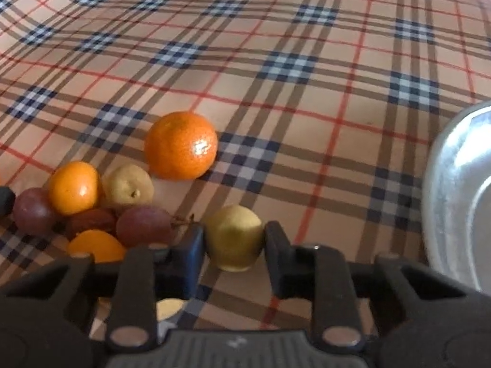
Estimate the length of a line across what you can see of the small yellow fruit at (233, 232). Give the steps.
Actual size ≈ 2.5 cm
Edges: (230, 206), (239, 271)
Size in the image = sqrt((239 - 230)^2 + (271 - 206)^2) = 66 px
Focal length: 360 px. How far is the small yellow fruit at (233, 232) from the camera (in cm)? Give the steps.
Distance = focal length * actual size / size in the image = 360 * 2.5 / 66 = 13.6 cm
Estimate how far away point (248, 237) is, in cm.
13.0
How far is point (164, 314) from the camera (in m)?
0.146
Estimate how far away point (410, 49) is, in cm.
28.2
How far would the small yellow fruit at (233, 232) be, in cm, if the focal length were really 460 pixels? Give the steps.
Distance = focal length * actual size / size in the image = 460 * 2.5 / 66 = 17.4 cm
